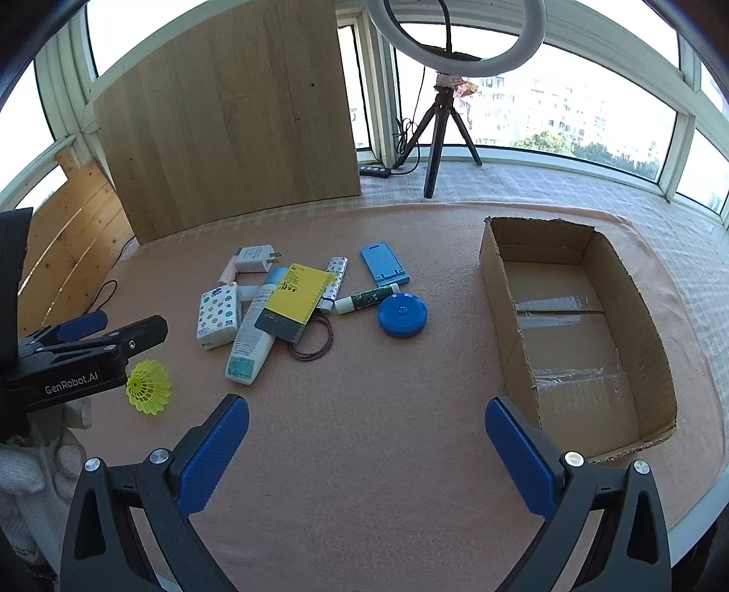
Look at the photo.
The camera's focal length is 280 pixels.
What's the distance to the surface at (545,427) from the camera position?
1. 0.303 m
2. 0.197 m
3. 0.128 m
4. 0.083 m
Answer: 2
Estimate the true distance between the surface at (487,391) and the surface at (548,213).
1. 0.335 m
2. 0.157 m
Answer: 1
In this picture, how far from the camera is the surface at (548,213)?
1. 0.714 m
2. 1.373 m
3. 0.372 m
4. 2.639 m
Answer: 3
Depth estimate for the surface at (599,303), please.
1. 0.256 m
2. 0.077 m
3. 0.466 m
4. 0.141 m
Answer: 1
Give the depth of the surface at (369,552) relative to the camera.
1. 0.060 m
2. 0.099 m
3. 0.037 m
4. 0.163 m
Answer: 4
